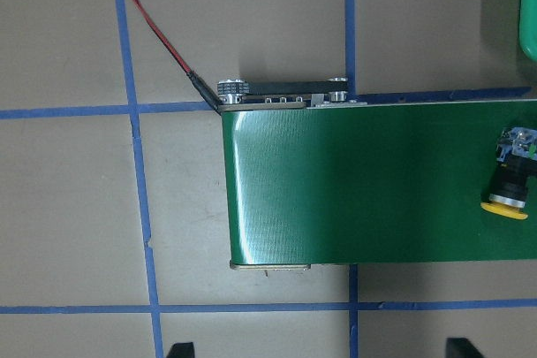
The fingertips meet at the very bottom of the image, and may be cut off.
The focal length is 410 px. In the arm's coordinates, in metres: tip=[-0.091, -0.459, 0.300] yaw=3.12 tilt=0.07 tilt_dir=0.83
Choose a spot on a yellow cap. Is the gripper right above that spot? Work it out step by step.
Yellow cap: at (509, 211)
Where the gripper would land: (310, 222)
Offset right in the image ≈ 0.177 m
Offset up in the image ≈ 0.011 m
Image right, in the arm's axes = (cos(yaw), sin(yaw)) = (cos(3.12), sin(3.12)) = (-1.000, 0.022)
Image up, in the arm's axes = (-sin(yaw), cos(yaw)) = (-0.022, -1.000)
Move = offset right × image right + offset up × image up = 0.177 × (-1.000, 0.022) + 0.011 × (-0.022, -1.000) = (-0.177, -0.007) m
Target = tip + move = (-0.091, -0.459) + (-0.177, -0.007) = (-0.268, -0.466) m
Length of the move = √((-0.177)² + (-0.007)²) = 0.177 m
Lined up (within 0.02 m)? 0.177 ≥ 0.02, so no
